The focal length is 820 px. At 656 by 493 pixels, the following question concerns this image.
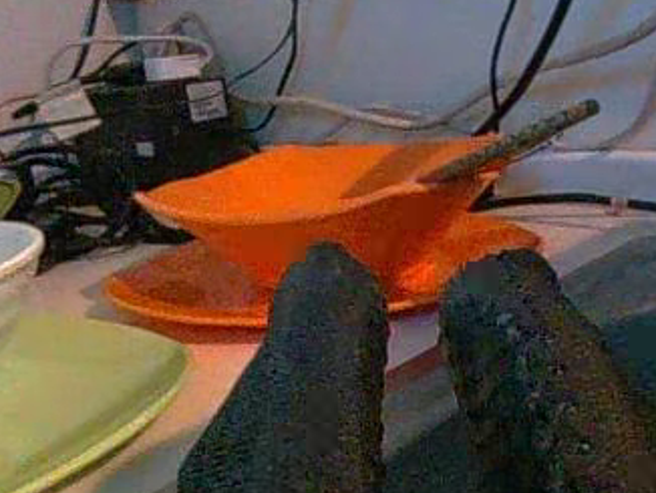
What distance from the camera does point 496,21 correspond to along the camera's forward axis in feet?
1.705

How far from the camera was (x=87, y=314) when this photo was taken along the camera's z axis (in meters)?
0.434

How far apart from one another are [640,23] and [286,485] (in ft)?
1.366

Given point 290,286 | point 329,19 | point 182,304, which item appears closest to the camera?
point 290,286

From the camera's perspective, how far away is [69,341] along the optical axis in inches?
14.18

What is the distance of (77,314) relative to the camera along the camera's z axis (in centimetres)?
43.7

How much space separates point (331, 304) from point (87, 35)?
824 mm

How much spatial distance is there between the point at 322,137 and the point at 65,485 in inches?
17.77

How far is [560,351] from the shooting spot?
0.076 meters

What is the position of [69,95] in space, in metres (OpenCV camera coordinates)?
(-0.224, -0.131, 0.710)

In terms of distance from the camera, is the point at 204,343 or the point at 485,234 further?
the point at 485,234

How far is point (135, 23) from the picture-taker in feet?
2.834

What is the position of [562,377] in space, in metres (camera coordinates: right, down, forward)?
(0.021, 0.012, 0.073)

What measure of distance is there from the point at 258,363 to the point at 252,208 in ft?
1.296

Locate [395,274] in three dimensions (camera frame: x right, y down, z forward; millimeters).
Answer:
(33, 14, 394)

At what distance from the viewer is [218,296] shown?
16.41 inches

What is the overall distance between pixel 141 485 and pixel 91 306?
0.683ft

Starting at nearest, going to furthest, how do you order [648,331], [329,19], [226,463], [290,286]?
[226,463] < [290,286] < [648,331] < [329,19]

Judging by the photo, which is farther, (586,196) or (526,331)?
(586,196)

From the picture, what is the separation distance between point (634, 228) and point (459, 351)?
388mm

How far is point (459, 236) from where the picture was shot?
42.3cm

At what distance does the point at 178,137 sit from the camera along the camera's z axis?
69.1 cm
